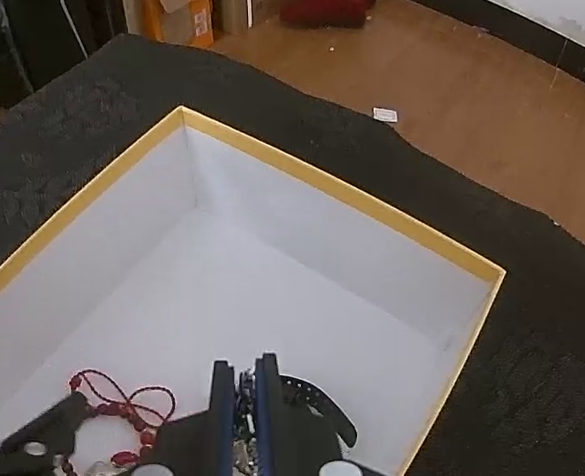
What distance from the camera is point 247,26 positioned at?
1376 mm

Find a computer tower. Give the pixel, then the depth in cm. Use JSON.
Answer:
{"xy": [4, 21], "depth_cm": 88.5}

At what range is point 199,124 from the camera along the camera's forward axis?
13.86 inches

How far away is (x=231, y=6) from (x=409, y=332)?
1.162 meters

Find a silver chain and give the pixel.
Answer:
(246, 420)

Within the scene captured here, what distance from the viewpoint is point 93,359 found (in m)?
0.350

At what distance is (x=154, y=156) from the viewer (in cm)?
35.0

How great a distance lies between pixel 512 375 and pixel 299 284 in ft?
0.586

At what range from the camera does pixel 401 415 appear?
337 millimetres

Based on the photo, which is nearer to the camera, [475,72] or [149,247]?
[149,247]

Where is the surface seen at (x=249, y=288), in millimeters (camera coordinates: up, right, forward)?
(-38, -32, 390)

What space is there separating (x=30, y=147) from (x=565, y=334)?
526 mm

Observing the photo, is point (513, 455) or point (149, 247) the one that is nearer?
point (513, 455)

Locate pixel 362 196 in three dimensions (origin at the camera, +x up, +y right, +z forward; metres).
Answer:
(0.025, 0.042, 0.311)

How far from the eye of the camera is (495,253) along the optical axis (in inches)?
16.78

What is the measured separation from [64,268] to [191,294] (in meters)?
0.101

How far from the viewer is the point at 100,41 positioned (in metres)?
1.113

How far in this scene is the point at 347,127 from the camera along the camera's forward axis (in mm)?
513

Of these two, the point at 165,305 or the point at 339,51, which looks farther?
the point at 339,51
